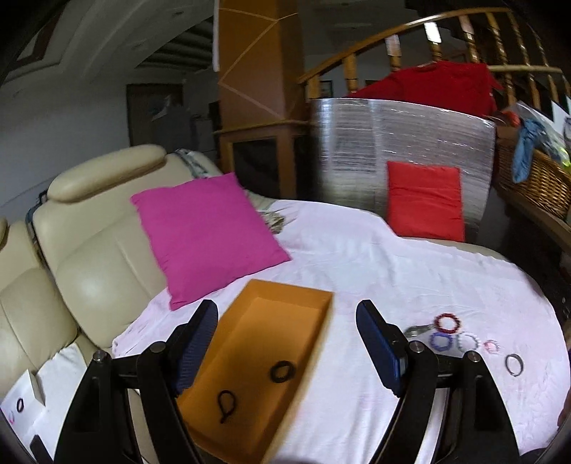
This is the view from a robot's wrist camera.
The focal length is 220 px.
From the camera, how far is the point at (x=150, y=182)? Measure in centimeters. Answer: 70.5
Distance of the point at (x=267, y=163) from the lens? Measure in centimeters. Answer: 105.6
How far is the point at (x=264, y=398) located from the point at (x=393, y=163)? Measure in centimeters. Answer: 109.4
